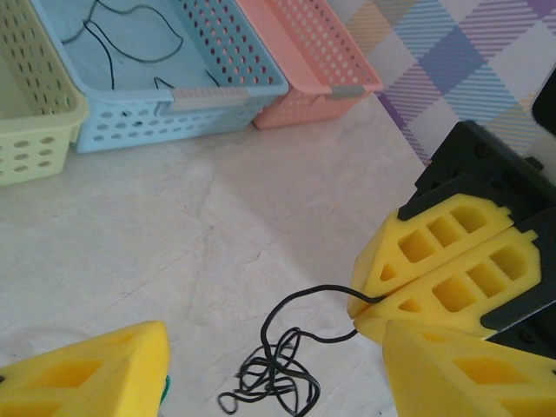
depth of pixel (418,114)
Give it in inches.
Somewhere near 27.4 inches.
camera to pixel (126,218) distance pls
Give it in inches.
11.2 inches, roughly.
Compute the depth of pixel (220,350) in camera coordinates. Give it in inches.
Pixel (220,350) sits about 10.8 inches away.
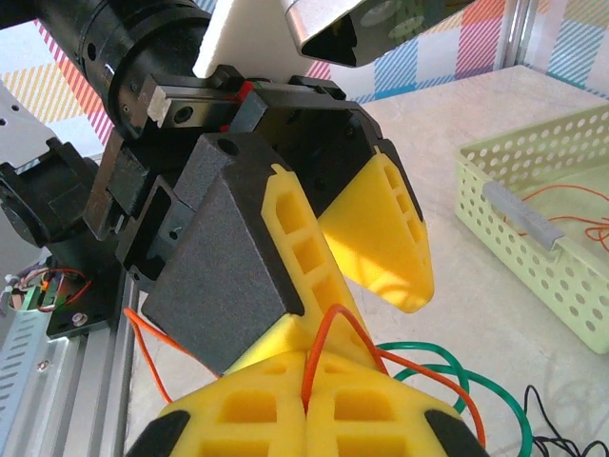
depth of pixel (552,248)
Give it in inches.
Somewhere near 10.7 inches.
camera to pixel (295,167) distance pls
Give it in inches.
5.9 inches, roughly.
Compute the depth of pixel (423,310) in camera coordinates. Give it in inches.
Pixel (423,310) sits about 13.2 inches away.
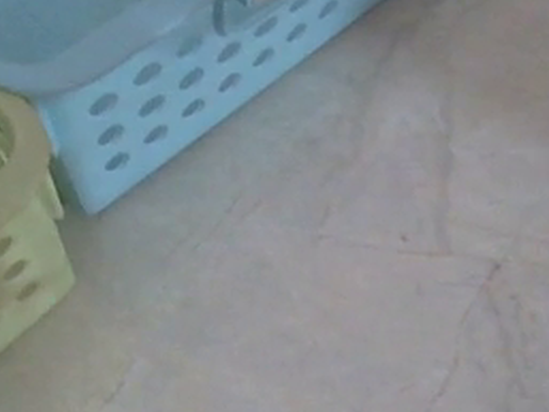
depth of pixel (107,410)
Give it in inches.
Somewhere near 9.6 inches.
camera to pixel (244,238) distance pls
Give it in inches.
10.6 inches, roughly.
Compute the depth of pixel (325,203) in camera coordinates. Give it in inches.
Pixel (325,203) sits about 10.9 inches away.
